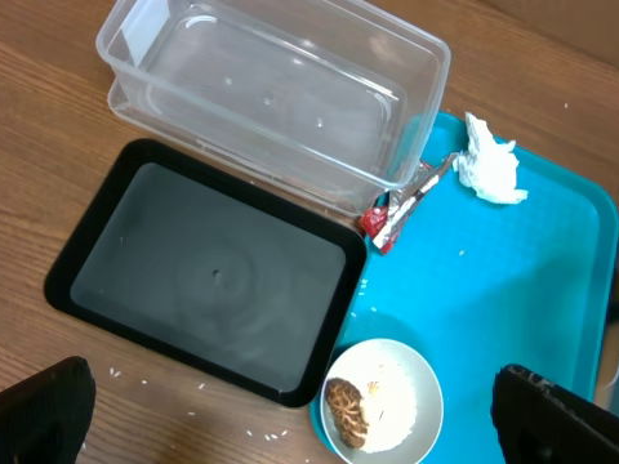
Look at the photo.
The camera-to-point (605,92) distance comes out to 62 centimetres.
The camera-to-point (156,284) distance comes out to 41 centimetres.
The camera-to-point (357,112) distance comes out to 51 centimetres.
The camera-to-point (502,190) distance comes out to 50 centimetres.
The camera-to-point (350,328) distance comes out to 45 centimetres.
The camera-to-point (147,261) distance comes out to 42 centimetres.
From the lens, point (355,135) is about 50 centimetres away.
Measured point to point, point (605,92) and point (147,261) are 67 centimetres apart.
